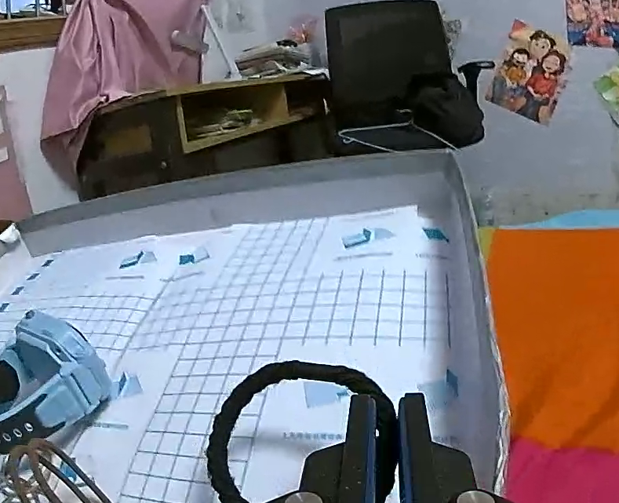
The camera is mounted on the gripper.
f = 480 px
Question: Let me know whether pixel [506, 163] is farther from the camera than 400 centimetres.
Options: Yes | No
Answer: No

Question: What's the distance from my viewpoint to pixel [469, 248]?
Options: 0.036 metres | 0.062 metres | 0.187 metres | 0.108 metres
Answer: 0.187 metres

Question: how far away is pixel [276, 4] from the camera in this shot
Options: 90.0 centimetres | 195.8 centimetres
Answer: 195.8 centimetres

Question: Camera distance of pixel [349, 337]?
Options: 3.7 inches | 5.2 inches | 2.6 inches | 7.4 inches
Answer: 7.4 inches

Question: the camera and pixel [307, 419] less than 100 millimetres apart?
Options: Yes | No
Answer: No

